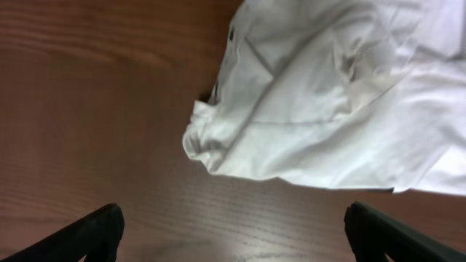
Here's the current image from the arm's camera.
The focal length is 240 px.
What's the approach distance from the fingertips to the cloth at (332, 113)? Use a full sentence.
The gripper's remaining advance to be level with the cloth at (332, 113) is 0.148 meters.
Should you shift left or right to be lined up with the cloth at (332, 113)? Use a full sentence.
Relative to my fingers, the cloth at (332, 113) is on my right.
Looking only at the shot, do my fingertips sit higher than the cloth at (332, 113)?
No.
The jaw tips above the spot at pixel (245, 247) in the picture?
Yes.
